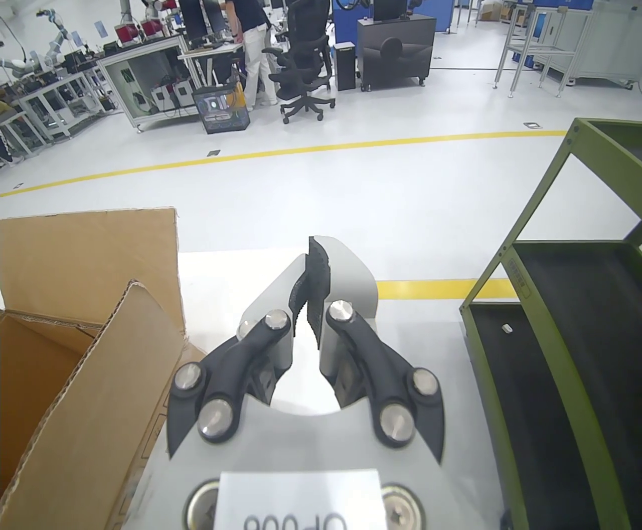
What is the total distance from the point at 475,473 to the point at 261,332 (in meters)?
0.973

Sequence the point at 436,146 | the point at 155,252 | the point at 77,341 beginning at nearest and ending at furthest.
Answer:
the point at 155,252 < the point at 77,341 < the point at 436,146

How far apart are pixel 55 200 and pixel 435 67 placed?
4.897 meters

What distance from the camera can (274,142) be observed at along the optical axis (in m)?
2.294

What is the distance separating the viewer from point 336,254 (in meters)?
0.110

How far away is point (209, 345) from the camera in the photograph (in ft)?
1.298

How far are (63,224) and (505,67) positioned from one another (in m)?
4.707

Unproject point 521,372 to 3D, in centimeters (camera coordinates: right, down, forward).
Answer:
(64.8, 35.3, 69.9)

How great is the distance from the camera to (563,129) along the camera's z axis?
1875 mm

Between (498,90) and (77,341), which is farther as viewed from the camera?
(498,90)

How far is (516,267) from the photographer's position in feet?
1.882

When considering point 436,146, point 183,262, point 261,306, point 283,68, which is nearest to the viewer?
point 261,306

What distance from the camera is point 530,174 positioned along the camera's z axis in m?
1.532

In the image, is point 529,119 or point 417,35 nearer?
point 529,119

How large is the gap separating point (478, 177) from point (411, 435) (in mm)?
1963

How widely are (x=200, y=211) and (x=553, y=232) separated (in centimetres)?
219.8

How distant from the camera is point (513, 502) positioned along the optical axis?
1.676 ft

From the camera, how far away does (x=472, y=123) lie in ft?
6.836

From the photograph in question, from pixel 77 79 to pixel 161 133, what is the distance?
2.106m

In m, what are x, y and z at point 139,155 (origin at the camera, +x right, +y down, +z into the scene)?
(-1.913, -1.137, 2.572)

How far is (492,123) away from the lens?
204.3 cm

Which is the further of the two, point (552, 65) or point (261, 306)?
point (552, 65)

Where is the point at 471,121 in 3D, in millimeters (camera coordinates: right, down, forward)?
(1456, -1256, 2097)
